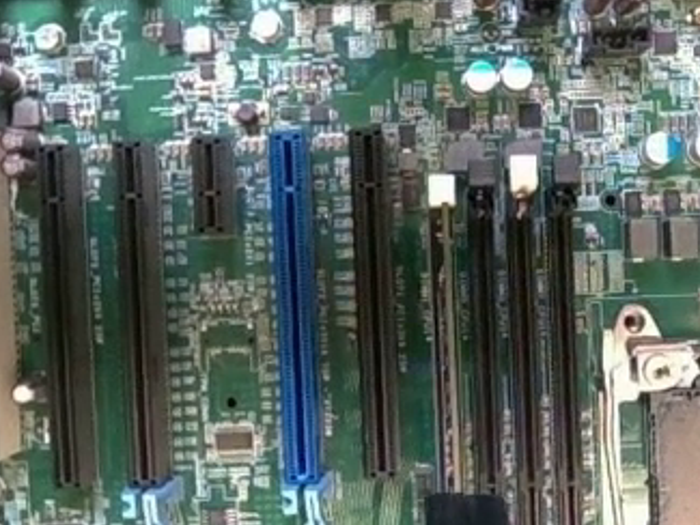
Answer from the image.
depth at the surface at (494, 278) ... 8.6 in.
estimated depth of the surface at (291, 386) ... 8.6 in.
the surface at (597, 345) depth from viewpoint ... 8.7 in.
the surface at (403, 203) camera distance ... 8.8 in.
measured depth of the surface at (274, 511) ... 8.9 in.
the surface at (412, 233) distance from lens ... 8.8 in.
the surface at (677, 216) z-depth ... 8.6 in.
